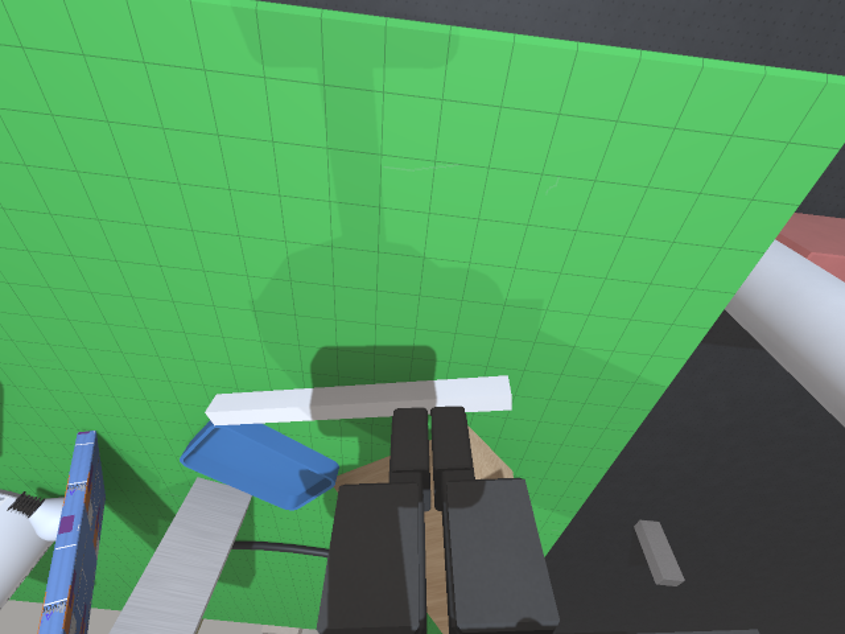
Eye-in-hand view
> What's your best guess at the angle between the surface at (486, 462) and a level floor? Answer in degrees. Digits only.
90
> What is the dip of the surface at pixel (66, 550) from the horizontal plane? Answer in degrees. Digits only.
90
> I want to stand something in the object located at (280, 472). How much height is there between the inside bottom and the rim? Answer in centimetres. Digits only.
0.9
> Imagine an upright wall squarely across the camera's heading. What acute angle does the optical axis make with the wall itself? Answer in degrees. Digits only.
37
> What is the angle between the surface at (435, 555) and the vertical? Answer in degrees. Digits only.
0
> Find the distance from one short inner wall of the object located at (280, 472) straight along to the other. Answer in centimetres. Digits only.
7.8
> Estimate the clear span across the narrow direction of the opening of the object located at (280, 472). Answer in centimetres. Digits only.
5.3
